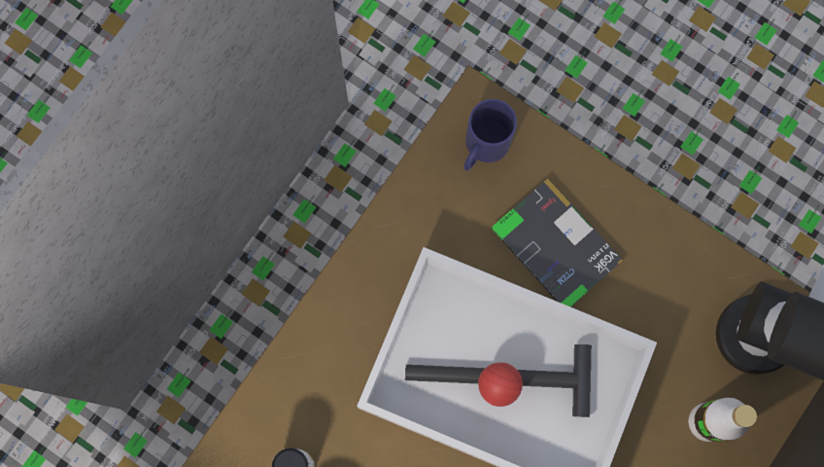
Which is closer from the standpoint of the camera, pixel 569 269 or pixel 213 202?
pixel 569 269

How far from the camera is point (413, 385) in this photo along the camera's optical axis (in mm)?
2046

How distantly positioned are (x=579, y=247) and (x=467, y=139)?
0.244 metres

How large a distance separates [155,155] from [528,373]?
25.79 inches

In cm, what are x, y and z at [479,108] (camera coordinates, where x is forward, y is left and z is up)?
(203.3, -10.4, 19.2)

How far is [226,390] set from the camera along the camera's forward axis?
289.2 cm

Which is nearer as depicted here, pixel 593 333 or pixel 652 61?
pixel 593 333

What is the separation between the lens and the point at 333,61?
8.638 feet

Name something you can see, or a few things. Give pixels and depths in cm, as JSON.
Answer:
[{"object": "ball", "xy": [500, 384], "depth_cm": 195.8}, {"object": "mug", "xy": [489, 128], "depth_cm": 211.8}]

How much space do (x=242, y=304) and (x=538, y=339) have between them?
3.408 ft

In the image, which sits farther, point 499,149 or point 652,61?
point 652,61

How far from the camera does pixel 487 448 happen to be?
2.030 metres

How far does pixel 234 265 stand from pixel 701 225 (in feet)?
3.950

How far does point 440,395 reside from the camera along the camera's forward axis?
204.3 centimetres

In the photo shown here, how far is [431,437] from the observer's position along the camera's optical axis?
6.433ft

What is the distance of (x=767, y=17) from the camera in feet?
10.000

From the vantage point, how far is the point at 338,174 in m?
2.978

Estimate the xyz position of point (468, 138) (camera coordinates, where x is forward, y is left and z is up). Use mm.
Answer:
(2056, -88, 147)
